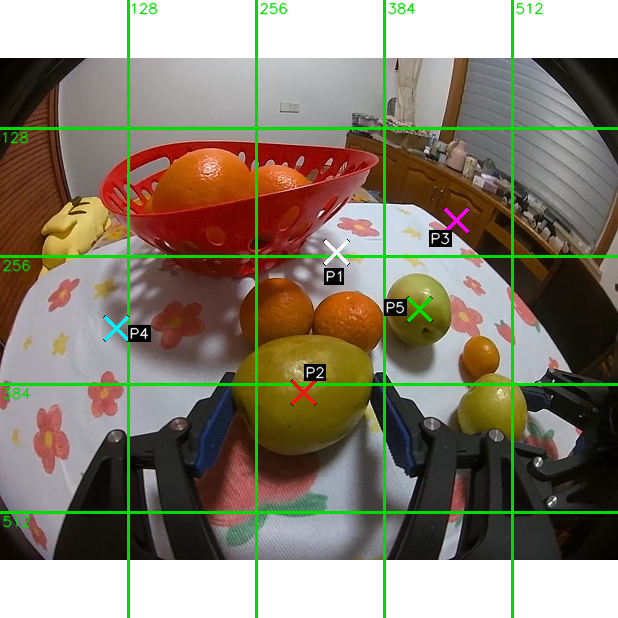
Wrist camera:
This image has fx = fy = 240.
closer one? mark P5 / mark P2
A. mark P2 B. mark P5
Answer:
A
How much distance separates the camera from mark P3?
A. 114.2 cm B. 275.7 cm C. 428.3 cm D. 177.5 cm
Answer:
A
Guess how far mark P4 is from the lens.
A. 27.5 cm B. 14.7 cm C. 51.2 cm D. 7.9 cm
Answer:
B
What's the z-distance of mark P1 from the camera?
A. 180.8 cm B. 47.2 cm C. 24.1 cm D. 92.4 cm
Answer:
C
